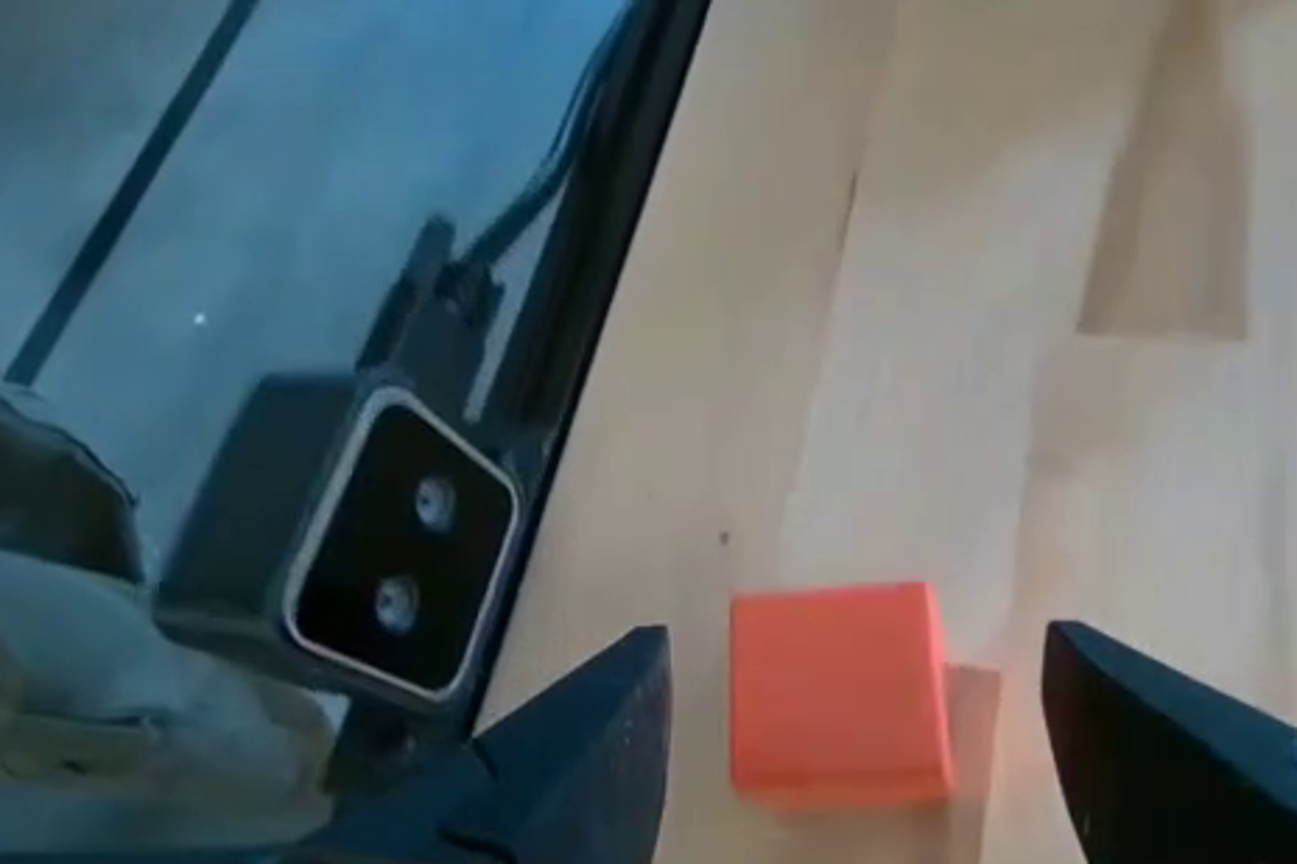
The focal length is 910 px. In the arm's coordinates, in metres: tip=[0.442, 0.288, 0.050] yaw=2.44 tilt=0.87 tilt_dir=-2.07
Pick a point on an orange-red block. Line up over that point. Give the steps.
Orange-red block: pixel (842, 694)
Going straight down, the gripper lands at: (890, 703)
Gap right in the image ≈ -0.006 m
Gap up in the image ≈ 0.001 m
Image right, in the arm's axes = (cos(yaw), sin(yaw)) = (cos(2.44), sin(2.44)) = (-0.764, 0.645)
Image up, in the arm's axes = (-sin(yaw), cos(yaw)) = (-0.645, -0.764)
Move = gap right × image right + gap up × image up = -0.006 × (-0.764, 0.645) + 0.001 × (-0.645, -0.764) = (0.004, -0.005) m
New position = tip + move = (0.442, 0.288) + (0.004, -0.005) = (0.446, 0.283) m
Length of the move = √(0.004² + (-0.005)²) = 0.006 m
Lined up already (within 0.02 m)? 0.006 < 0.02, so yes
